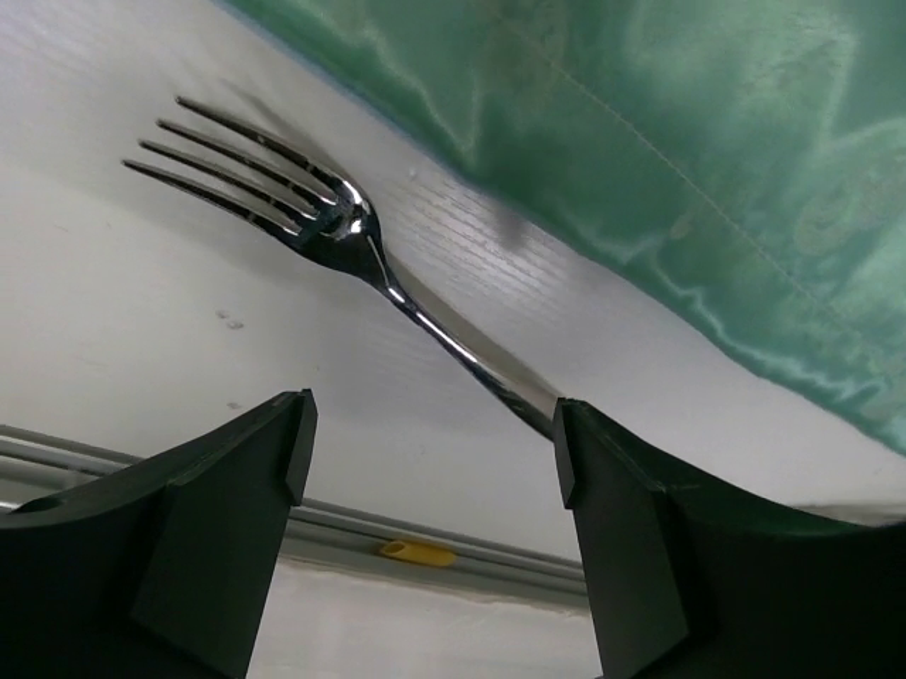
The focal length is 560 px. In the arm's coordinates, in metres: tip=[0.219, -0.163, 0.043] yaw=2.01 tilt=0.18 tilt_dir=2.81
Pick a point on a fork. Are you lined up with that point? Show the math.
Fork: pixel (316, 211)
Spot straight below the gripper: (420, 325)
Offset right in the picture ~ -0.025 m
Offset up in the picture ~ 0.041 m
Picture right, in the arm's axes = (cos(yaw), sin(yaw)) = (cos(2.01), sin(2.01)) = (-0.425, 0.905)
Picture up, in the arm's axes = (-sin(yaw), cos(yaw)) = (-0.905, -0.425)
Move = offset right * picture right + offset up * picture up = -0.025 * (-0.425, 0.905) + 0.041 * (-0.905, -0.425) = (-0.026, -0.040) m
Goal = tip + move = (0.219, -0.163) + (-0.026, -0.040) = (0.193, -0.203) m
Length of the move = sqrt((-0.026)**2 + (-0.040)**2) = 0.048 m
Lined up (within 0.02 m)? 0.048 >= 0.02, so no
